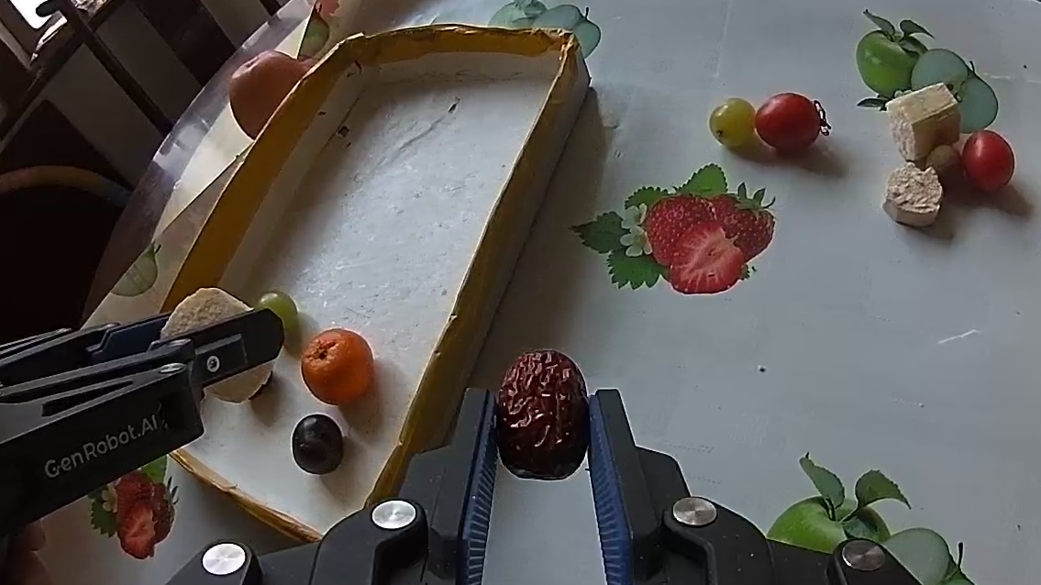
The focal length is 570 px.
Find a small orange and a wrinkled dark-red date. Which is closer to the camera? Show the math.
Small orange: pixel (337, 364), depth: about 24.2 cm
Wrinkled dark-red date: pixel (544, 412), depth: about 11.1 cm
Depths: 11.1 < 24.2
Closer: wrinkled dark-red date
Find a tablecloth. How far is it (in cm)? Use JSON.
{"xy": [845, 318], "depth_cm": 21.2}
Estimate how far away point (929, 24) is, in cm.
26.7
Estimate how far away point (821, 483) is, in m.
0.177
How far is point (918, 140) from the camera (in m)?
0.224
